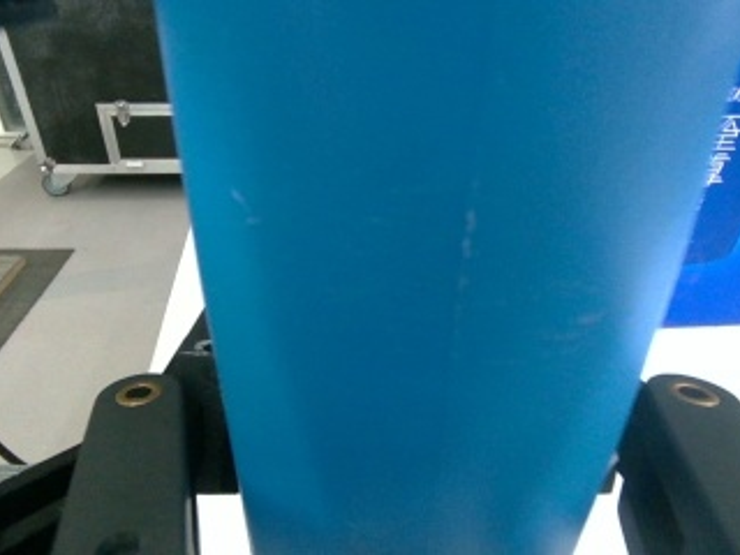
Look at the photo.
Tell me how far into the scene point x=375, y=463 sits, measured from the camera.
6.0 cm
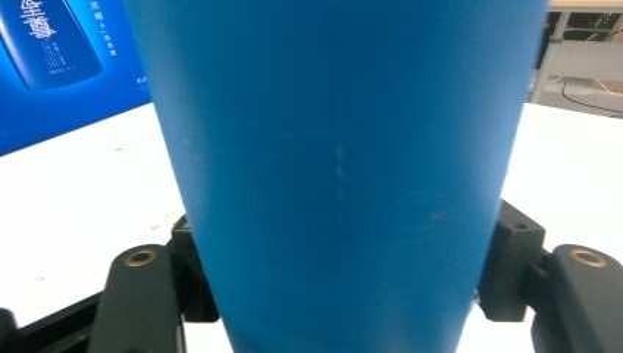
Tell me how far into the scene point x=96, y=83 sits, measured from the camera.
33.4 cm
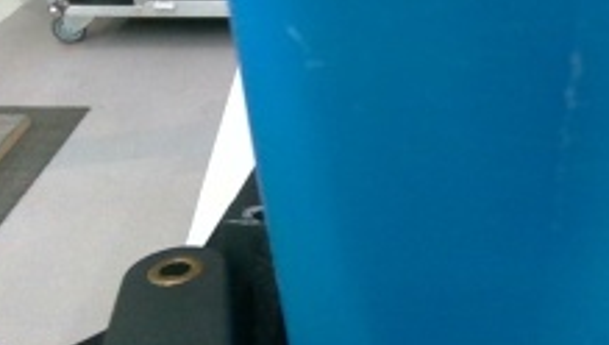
Tell me how far into the scene point x=48, y=151 sits, measured from the camera.
150.1 cm
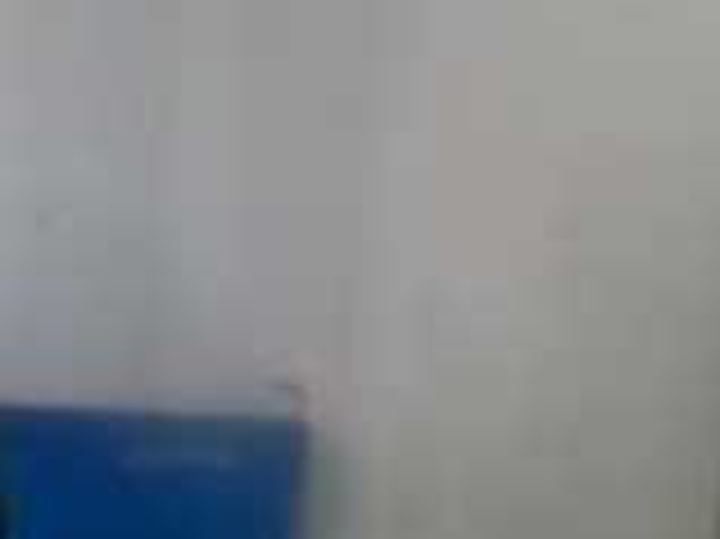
Tell me how far into the scene point x=550, y=206 sits, measured from the camera.
29.6 cm
